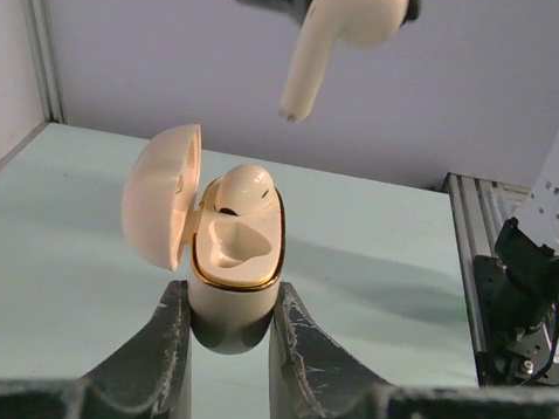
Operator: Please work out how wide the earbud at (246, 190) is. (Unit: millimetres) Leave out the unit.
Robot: 13
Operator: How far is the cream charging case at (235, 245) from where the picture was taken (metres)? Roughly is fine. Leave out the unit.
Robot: 0.12
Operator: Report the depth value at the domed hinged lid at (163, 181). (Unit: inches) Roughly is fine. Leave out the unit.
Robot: 4
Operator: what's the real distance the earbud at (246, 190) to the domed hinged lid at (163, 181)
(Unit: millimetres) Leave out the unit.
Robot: 19
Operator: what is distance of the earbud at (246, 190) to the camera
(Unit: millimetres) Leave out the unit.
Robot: 118
